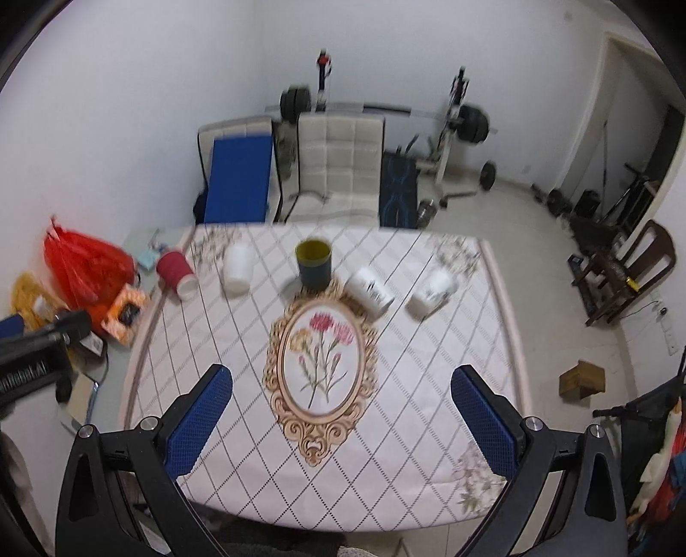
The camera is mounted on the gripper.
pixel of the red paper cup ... (176, 270)
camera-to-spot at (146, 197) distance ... 0.80 metres
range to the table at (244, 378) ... 0.48 metres
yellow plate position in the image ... No yellow plate in view
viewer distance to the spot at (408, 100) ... 1.71 metres
